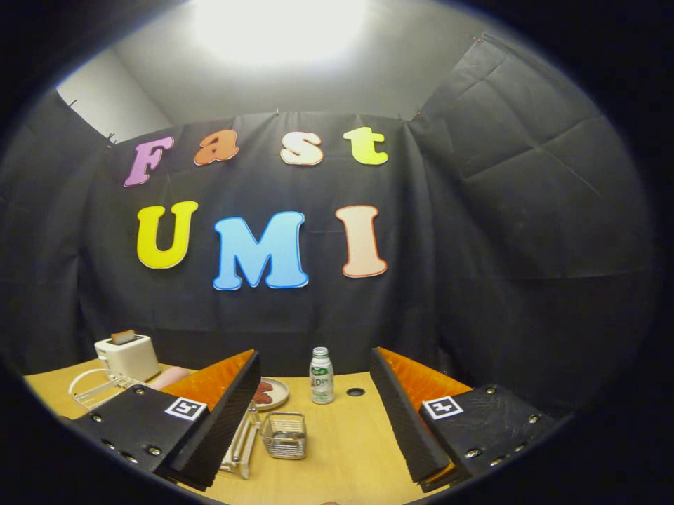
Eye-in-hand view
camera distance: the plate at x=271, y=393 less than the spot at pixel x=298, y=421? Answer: No.
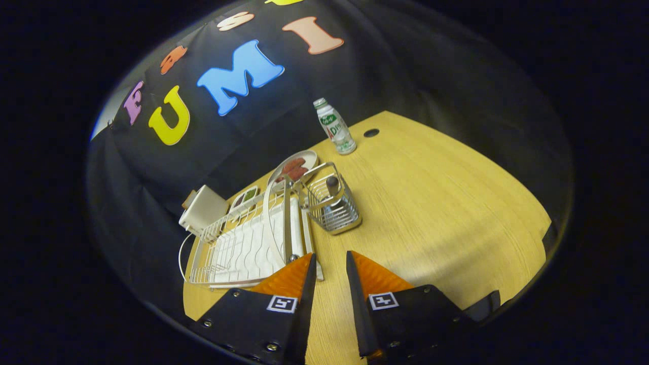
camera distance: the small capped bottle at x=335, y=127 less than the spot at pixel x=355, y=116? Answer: Yes.
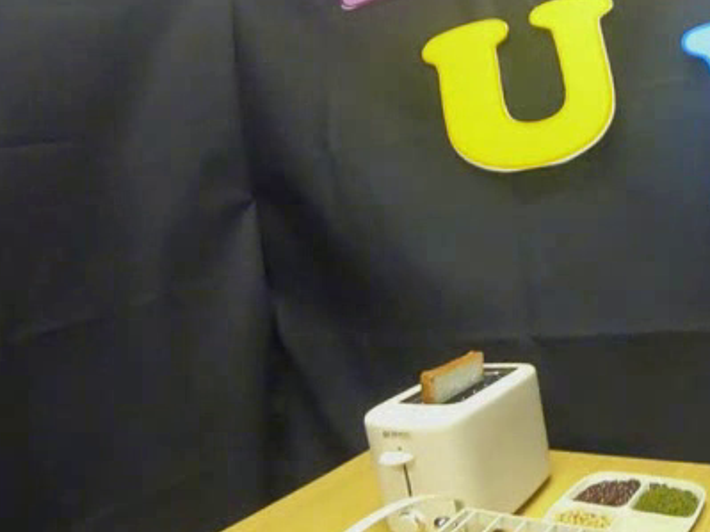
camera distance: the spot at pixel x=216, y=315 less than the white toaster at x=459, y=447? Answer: No.
